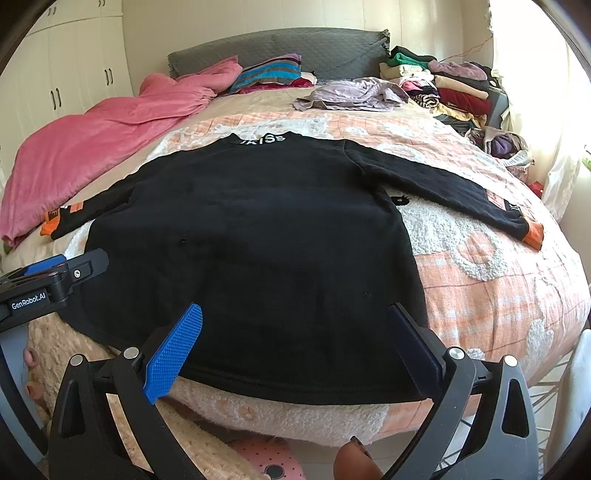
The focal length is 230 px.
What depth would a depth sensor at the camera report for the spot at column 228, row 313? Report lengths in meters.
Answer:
Maybe 0.180m.
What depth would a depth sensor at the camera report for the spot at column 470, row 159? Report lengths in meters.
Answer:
Maybe 0.392m.
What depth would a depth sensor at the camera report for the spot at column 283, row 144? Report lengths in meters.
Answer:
Maybe 0.412m.
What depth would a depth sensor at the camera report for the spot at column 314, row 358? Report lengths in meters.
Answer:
Maybe 0.158m.
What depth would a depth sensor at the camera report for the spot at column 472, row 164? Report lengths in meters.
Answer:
Maybe 0.371m.
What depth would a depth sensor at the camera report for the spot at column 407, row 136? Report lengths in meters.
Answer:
Maybe 0.483m.
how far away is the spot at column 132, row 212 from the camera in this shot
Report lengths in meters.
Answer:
0.266m, roughly.
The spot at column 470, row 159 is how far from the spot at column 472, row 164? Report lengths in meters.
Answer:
Roughly 0.033m in a straight line.
